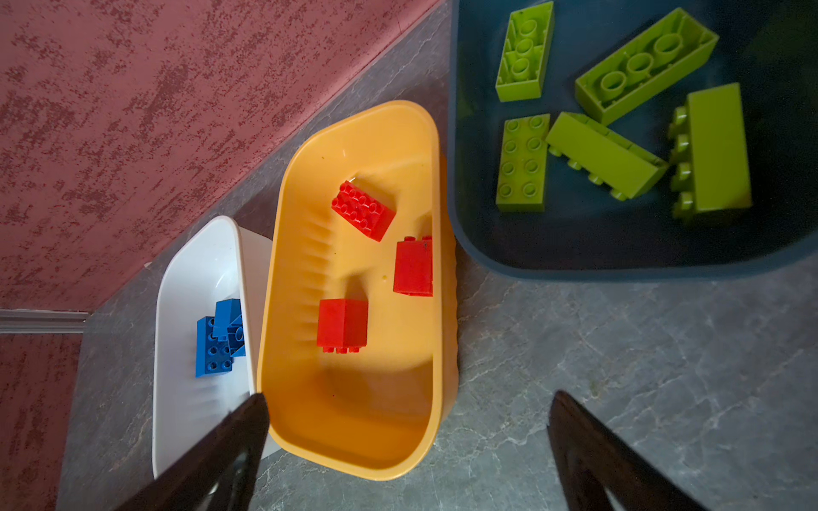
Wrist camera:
[request] Before I go further, how long is the lime green brick @ 521,182? Give it in centimeters. A rough figure will do. Leave out the unit.
[reply] 7
[request] How wide is the lime green brick @ 521,182, so I know how far to open the claw? Give it in centimeters. A rough figure will do. Leave out the unit.
[reply] 3
[request] Give me the depth of the lime green brick @ 521,182. Give it in centimeters. A rough figure will do. Leave out the unit.
[reply] 21
